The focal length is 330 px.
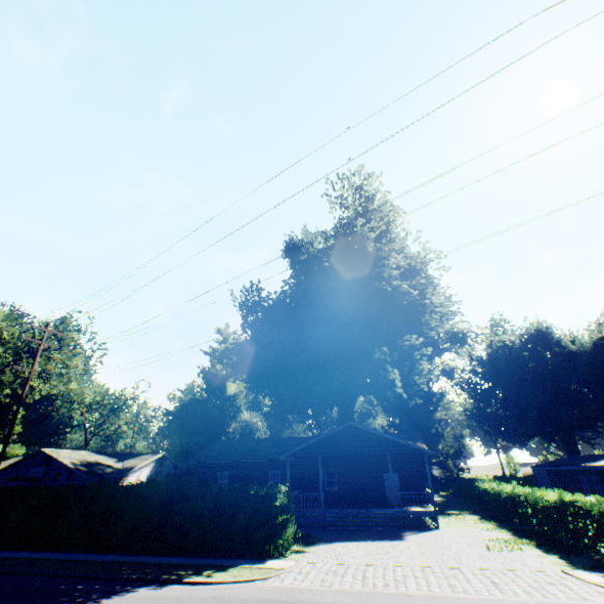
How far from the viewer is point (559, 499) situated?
16091 millimetres

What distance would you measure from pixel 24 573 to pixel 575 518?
23904mm

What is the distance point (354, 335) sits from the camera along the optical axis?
27739 mm

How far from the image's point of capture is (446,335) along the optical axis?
46142mm

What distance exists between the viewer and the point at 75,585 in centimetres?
1181

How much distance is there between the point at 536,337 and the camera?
153 feet

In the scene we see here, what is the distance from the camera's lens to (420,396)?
123 feet

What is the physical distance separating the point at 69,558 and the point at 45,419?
76.3m

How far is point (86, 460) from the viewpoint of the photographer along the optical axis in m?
31.6

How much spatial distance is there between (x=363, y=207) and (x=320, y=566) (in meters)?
27.9

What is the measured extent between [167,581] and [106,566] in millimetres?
3832

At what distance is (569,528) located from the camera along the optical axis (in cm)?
1561

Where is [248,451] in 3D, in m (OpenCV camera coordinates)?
(-5.14, 14.37, 31.39)

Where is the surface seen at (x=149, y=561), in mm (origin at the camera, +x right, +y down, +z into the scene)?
(-6645, 11356, 14336)

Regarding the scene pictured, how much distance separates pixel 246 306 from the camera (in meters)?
29.9

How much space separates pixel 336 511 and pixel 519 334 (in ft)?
136

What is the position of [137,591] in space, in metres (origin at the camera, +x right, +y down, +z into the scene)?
(-5.54, 9.77, 11.07)

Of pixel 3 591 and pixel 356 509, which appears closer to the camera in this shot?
pixel 3 591

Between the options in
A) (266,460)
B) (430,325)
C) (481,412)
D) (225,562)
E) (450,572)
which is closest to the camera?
(450,572)

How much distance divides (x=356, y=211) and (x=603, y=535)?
1084 inches

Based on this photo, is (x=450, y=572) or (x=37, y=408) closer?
(x=450, y=572)

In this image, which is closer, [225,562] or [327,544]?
[225,562]

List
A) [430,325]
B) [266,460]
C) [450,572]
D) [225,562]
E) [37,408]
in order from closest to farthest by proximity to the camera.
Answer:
[450,572] < [225,562] < [266,460] < [430,325] < [37,408]
